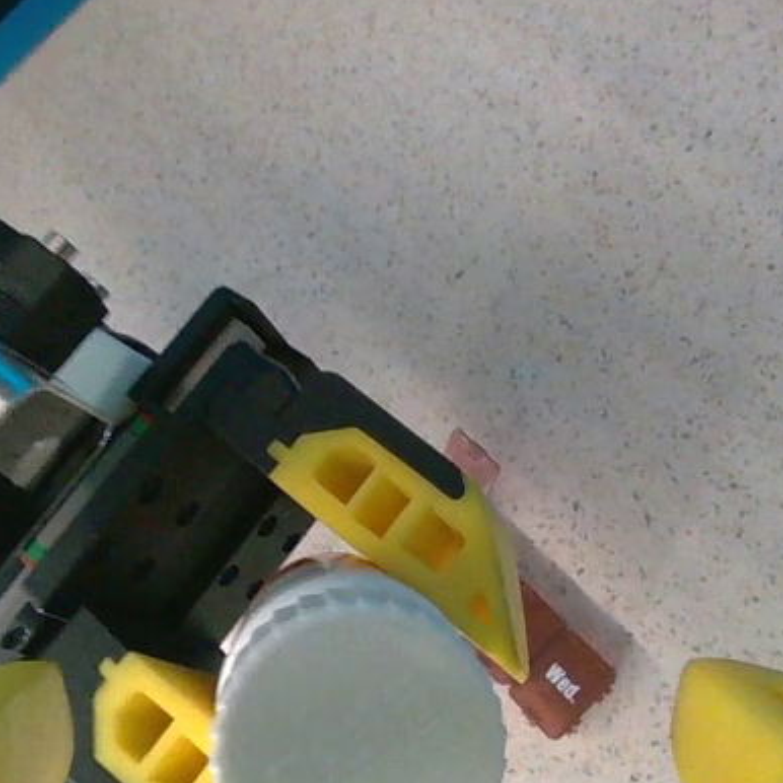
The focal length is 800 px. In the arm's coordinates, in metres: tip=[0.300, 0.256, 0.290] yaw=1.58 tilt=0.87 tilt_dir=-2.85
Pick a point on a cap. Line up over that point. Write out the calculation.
Cap: at (356, 733)
Spot straight below the gripper: (404, 701)
Offset right in the image: about -0.006 m
Offset up in the image: about -0.004 m
Image right, in the arm's axes = (cos(yaw), sin(yaw)) = (cos(1.58), sin(1.58)) = (-0.009, 1.000)
Image up, in the arm's axes = (-sin(yaw), cos(yaw)) = (-1.000, -0.009)
Move = offset right * image right + offset up * image up = -0.006 * (-0.009, 1.000) + (-0.004) * (-1.000, -0.009) = (0.004, -0.006) m
New position = tip + move = (0.300, 0.256) + (0.004, -0.006) = (0.304, 0.250) m
Length of the move = sqrt(0.004^2 + (-0.006)^2) = 0.007 m
Lined up before moving (within 0.02 m)? 0.007 < 0.02, so yes
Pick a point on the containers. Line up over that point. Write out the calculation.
Containers: at (558, 678)
Spot straight below the gripper: (404, 701)
Offset right in the image: about -0.002 m
Offset up in the image: about 0.010 m
Image right, in the arm's axes = (cos(yaw), sin(yaw)) = (cos(1.58), sin(1.58)) = (-0.009, 1.000)
Image up, in the arm's axes = (-sin(yaw), cos(yaw)) = (-1.000, -0.009)
Move = offset right * image right + offset up * image up = -0.002 * (-0.009, 1.000) + 0.010 * (-1.000, -0.009) = (-0.010, -0.002) m
New position = tip + move = (0.300, 0.256) + (-0.010, -0.002) = (0.290, 0.254) m
Length of the move = sqrt((-0.010)^2 + (-0.002)^2) = 0.010 m
Lined up before moving (within 0.02 m)? 0.010 < 0.02, so yes
